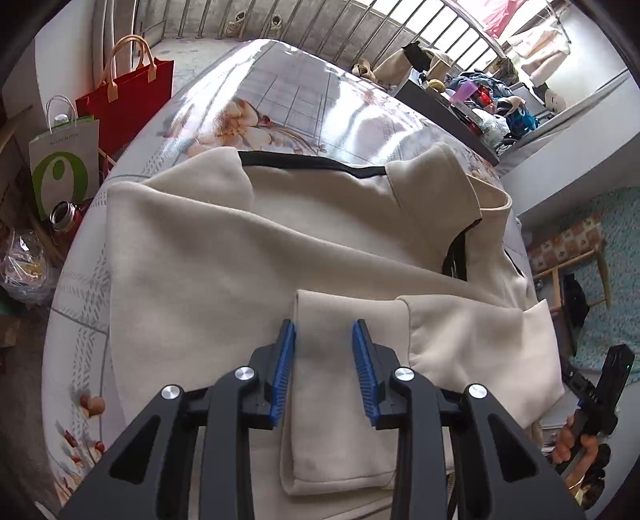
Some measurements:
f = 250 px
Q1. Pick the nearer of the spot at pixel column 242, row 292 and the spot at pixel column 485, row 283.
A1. spot at pixel column 242, row 292

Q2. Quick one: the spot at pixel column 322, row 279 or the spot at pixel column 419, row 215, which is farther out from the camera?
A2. spot at pixel column 419, row 215

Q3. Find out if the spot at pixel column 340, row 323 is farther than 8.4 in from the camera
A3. No.

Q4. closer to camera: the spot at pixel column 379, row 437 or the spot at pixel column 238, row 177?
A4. spot at pixel column 379, row 437

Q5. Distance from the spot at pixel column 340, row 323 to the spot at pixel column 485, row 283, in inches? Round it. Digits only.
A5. 8

